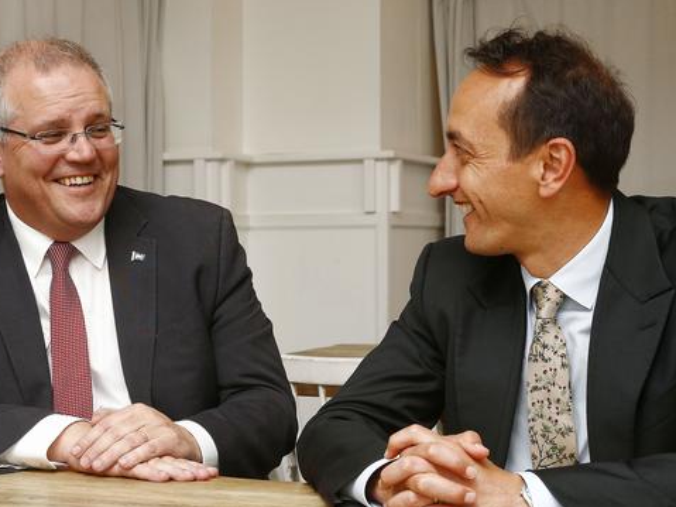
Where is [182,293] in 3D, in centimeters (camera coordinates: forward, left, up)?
(244, 32, -8)

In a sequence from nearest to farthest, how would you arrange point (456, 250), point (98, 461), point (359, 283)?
point (98, 461) < point (456, 250) < point (359, 283)

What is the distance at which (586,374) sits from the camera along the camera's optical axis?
1.92 metres

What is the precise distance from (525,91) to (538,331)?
1.32 ft

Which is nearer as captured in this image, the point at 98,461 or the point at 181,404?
the point at 98,461

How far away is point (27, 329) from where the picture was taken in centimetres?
232

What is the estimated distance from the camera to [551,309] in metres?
1.98

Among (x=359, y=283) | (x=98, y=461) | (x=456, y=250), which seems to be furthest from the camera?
(x=359, y=283)

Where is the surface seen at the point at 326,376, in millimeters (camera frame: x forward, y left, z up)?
(3246, 31, -339)

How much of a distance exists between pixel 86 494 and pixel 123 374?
2.28 feet

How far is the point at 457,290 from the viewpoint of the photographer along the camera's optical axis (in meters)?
2.11

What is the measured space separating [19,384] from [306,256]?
11.6 ft

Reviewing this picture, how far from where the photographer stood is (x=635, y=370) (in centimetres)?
186

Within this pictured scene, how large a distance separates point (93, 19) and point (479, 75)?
12.0ft

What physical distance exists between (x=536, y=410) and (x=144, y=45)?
4.11 m

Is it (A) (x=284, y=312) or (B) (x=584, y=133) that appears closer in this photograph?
(B) (x=584, y=133)

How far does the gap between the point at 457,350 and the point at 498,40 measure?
1.77ft

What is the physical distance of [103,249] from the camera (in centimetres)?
246

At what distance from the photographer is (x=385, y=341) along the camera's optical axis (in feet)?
7.23

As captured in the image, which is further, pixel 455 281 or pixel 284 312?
pixel 284 312

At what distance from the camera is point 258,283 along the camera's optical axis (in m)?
5.94

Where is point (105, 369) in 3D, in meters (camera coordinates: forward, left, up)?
(2.39, 0.47, -0.24)

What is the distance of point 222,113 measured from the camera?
5.75 metres
